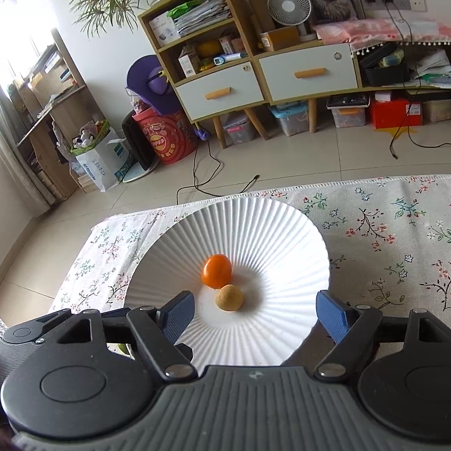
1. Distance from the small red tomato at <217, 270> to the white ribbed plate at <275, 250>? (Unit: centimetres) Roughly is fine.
Roughly 6cm.
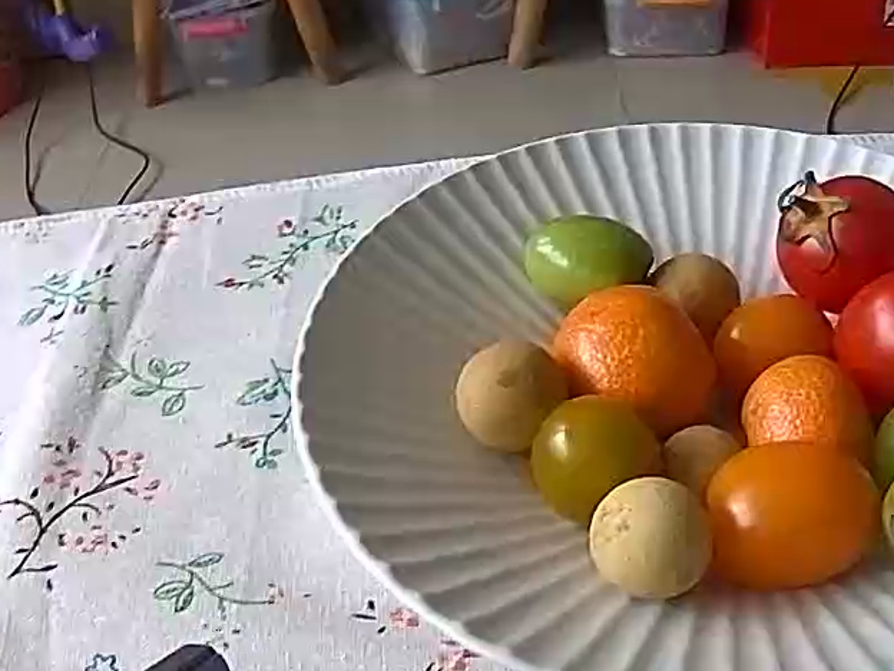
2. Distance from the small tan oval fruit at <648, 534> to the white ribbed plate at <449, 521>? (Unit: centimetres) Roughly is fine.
Roughly 4cm.
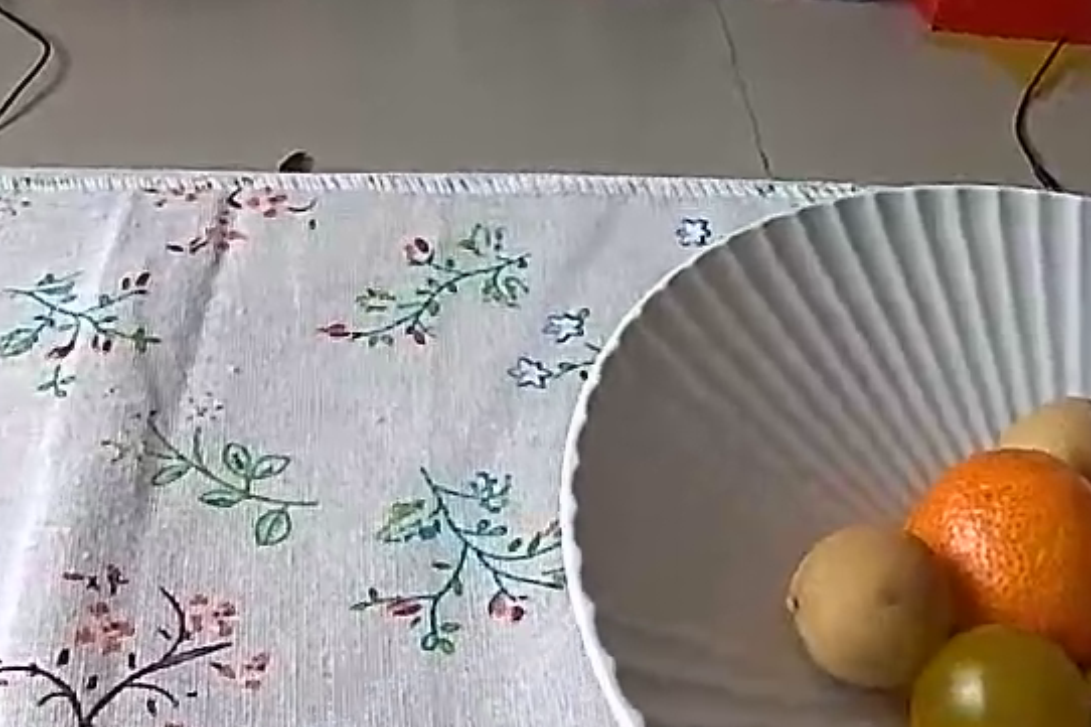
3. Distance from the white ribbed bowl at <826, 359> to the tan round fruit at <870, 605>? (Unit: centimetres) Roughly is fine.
Roughly 7cm.
